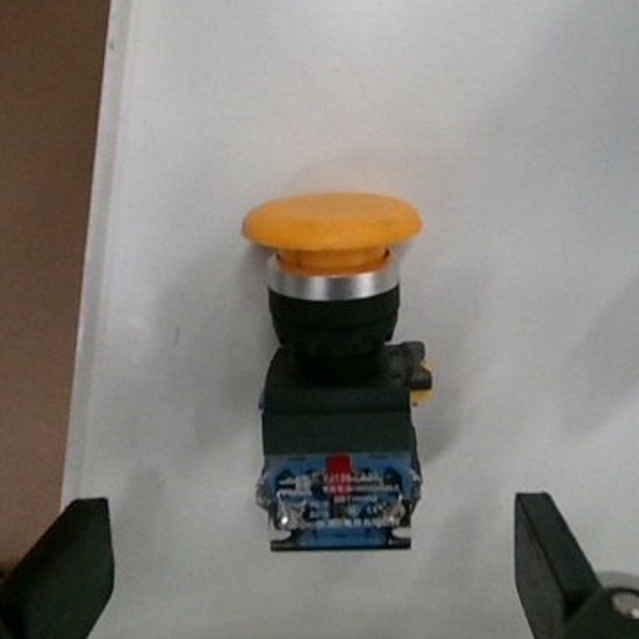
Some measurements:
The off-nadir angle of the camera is 18°.
